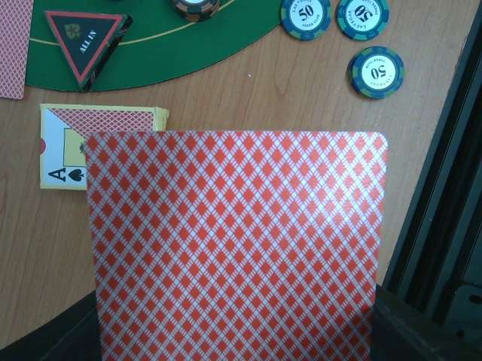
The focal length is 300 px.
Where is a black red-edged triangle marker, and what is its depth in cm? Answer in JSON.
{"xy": [87, 37], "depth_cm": 22.4}
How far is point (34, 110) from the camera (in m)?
0.241
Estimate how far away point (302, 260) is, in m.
0.065
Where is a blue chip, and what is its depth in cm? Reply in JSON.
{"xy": [305, 18], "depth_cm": 22.7}
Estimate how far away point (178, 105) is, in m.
0.237
